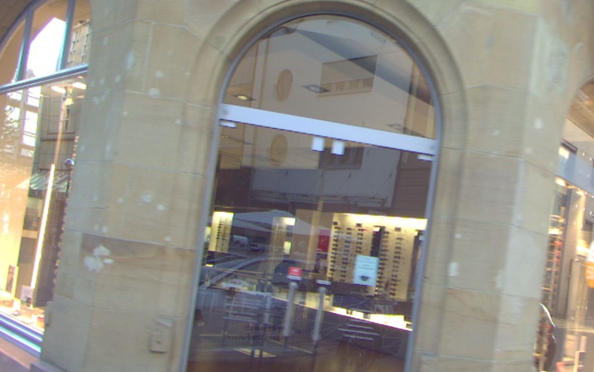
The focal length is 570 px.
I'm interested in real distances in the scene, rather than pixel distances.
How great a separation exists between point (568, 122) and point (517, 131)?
2.52ft

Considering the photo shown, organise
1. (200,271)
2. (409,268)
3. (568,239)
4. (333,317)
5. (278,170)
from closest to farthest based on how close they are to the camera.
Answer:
(200,271) < (568,239) < (409,268) < (333,317) < (278,170)

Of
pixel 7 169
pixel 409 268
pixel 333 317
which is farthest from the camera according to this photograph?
pixel 333 317

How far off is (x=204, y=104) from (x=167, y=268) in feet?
3.33

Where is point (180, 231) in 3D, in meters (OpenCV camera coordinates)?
(-0.71, 0.29, 3.80)

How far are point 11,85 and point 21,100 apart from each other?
0.17 m

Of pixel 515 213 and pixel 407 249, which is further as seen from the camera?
pixel 407 249

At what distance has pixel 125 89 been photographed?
389cm

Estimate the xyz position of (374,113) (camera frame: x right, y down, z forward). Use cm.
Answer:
(90, -79, 663)

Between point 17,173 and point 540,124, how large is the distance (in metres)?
5.82

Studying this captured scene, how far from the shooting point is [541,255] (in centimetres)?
391

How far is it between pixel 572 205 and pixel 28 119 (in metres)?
6.09

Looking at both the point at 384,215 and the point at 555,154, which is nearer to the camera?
the point at 555,154

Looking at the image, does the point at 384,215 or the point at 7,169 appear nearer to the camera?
the point at 7,169

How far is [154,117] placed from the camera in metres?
3.85

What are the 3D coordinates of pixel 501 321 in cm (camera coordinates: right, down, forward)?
(134, 85, 356)

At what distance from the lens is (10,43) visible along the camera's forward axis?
6718mm

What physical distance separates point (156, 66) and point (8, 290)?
14.3 ft

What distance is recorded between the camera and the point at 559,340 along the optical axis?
5417 mm

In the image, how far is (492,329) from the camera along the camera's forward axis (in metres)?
3.53

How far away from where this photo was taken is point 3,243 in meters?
7.09

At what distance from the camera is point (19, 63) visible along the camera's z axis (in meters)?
6.11

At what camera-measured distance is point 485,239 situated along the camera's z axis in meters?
3.59
